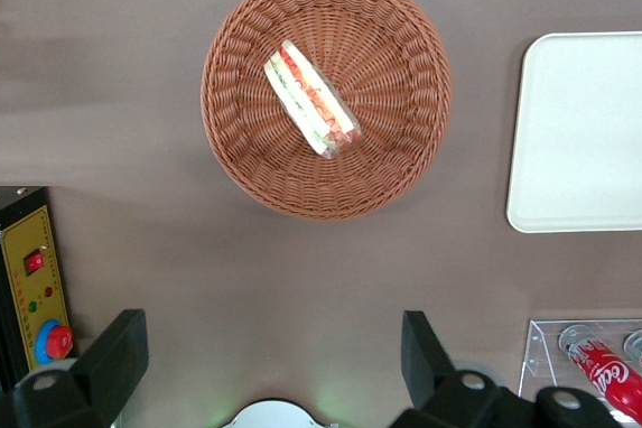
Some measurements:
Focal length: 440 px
<question>I want to know the distance between the gripper fingertips and the round reddish-brown wicker basket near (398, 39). (in mm) Leave out the unit.</question>
<answer>437</answer>
<question>The gripper needs to line up with the triangular sandwich; what side-to-side move does that take? (in mm) Leave out the unit. Count right as positive.</question>
<answer>14</answer>
<question>I'd like to know the vertical offset, gripper frame, from my fingers' line to the triangular sandwich. (in mm) Leave out the unit. Positive means down.</question>
<answer>-87</answer>
<question>Along the viewing direction, how far away is the triangular sandwich? (in mm) Leave out the unit.</question>
<answer>470</answer>
